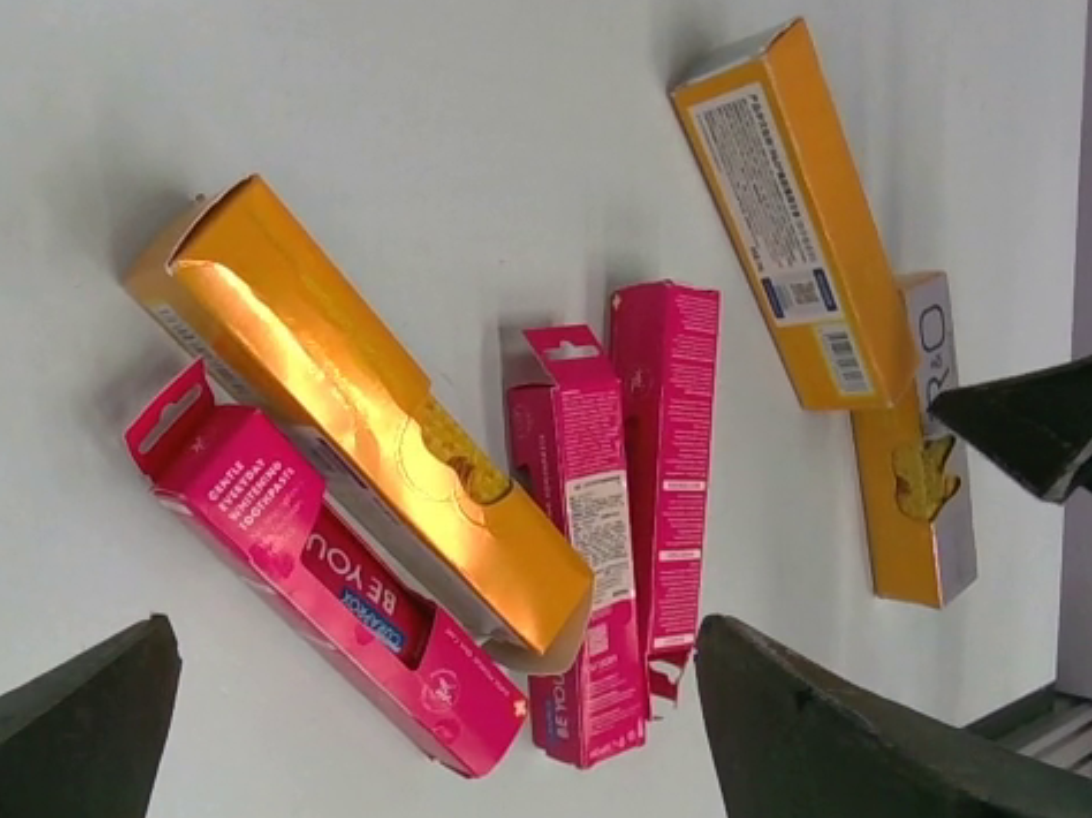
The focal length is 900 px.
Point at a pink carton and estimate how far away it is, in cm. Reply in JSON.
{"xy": [217, 461], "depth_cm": 26.6}
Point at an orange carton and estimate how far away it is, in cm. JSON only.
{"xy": [238, 282], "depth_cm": 24.8}
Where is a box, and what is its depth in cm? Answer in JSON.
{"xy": [754, 104], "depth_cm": 38.7}
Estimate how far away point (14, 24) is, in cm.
25.4
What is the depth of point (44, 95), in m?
0.261
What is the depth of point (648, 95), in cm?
40.2
